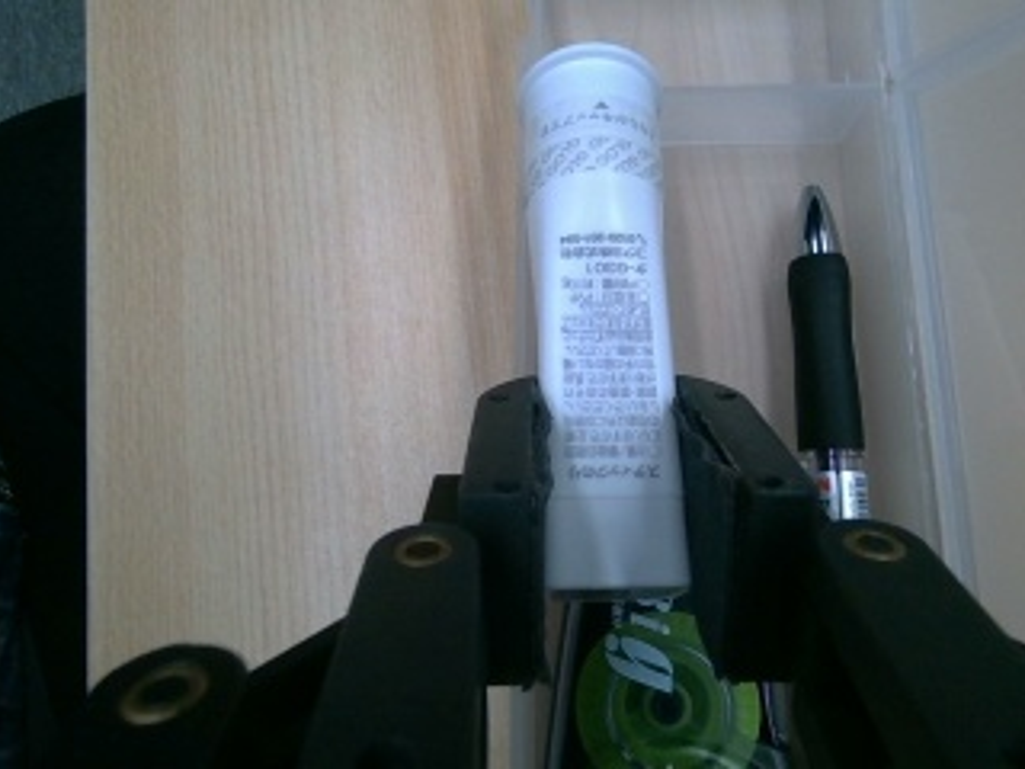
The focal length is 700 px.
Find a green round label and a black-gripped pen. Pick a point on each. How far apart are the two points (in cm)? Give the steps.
Green round label: at (667, 687), depth ≈ 11.6 cm
Black-gripped pen: at (828, 360), depth ≈ 13.3 cm
Offset across the image ≈ 6.4 cm
Depth offset = 13.3 - 11.6 = 1.7 cm
Total distance = √(offset across the image² + depth offset²) = √(6.4² + 1.7²) = 6.6 cm
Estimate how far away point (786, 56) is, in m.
0.157
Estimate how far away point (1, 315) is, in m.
0.227
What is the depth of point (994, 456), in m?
0.137
